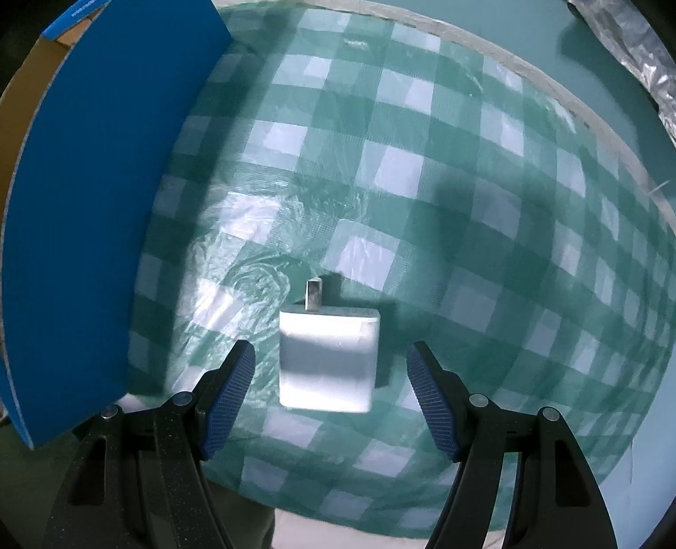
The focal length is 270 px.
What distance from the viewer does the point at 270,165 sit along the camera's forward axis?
0.144 meters

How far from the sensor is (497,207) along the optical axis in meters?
0.139

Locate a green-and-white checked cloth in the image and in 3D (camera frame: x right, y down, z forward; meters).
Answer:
[429,168], at (0.053, -0.060, 0.140)

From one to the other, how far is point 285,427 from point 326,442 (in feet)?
0.092

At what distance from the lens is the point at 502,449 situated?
50mm

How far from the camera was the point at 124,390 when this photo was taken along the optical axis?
15.0 centimetres

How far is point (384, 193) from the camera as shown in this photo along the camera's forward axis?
0.465 feet

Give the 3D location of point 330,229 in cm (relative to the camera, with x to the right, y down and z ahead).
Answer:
(-0.4, -2.4, 14.4)

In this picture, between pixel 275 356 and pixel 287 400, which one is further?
pixel 275 356

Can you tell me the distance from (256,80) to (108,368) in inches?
8.86

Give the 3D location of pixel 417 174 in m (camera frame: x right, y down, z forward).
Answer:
(0.045, -0.056, 0.140)

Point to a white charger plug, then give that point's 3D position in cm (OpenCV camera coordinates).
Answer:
(326, 357), at (-0.5, 3.8, 12.0)

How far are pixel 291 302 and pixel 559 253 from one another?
178 millimetres

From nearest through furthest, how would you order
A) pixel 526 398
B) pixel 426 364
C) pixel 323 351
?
pixel 426 364
pixel 323 351
pixel 526 398

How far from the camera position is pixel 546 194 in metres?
0.136

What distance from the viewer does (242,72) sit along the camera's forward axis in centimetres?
14.1

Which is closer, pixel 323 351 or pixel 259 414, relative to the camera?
pixel 323 351

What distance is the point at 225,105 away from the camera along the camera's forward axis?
5.61 inches

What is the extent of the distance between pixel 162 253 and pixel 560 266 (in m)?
0.265
